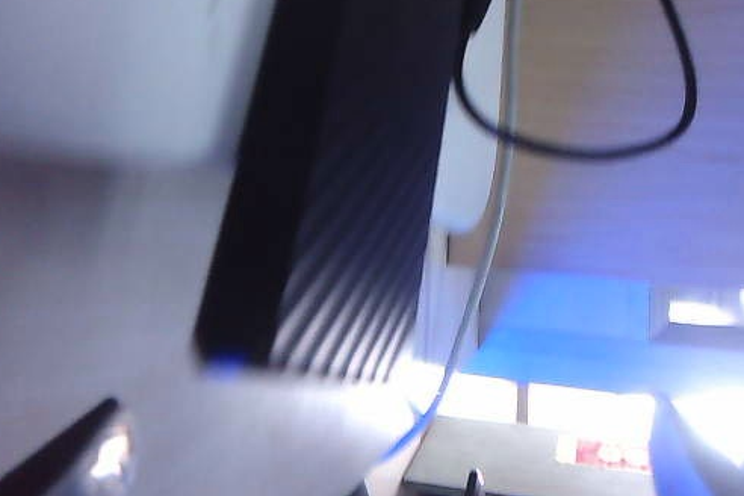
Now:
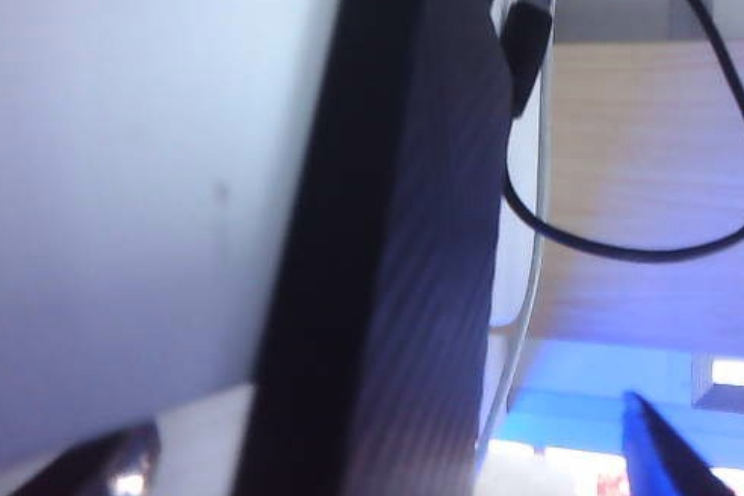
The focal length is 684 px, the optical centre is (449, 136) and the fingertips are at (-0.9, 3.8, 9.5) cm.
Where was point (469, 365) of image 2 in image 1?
[413, 218]
